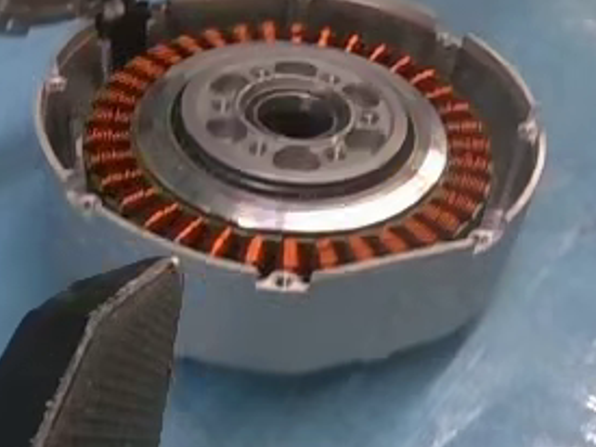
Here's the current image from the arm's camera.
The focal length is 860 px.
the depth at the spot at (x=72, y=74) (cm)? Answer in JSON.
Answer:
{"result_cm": 17.1}
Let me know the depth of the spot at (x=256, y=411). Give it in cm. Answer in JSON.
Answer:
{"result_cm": 15.4}
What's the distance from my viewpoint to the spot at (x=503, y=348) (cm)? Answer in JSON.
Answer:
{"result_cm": 17.2}
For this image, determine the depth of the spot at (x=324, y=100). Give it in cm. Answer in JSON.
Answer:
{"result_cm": 17.3}
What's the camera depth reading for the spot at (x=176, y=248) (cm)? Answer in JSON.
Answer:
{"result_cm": 13.1}
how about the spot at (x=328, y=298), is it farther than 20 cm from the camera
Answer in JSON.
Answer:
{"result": false}
